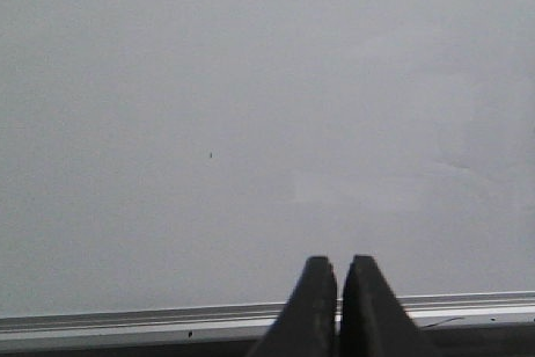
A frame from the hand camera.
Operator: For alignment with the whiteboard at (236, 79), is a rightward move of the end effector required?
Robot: no
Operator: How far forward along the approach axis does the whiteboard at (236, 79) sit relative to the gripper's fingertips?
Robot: 6.5 in
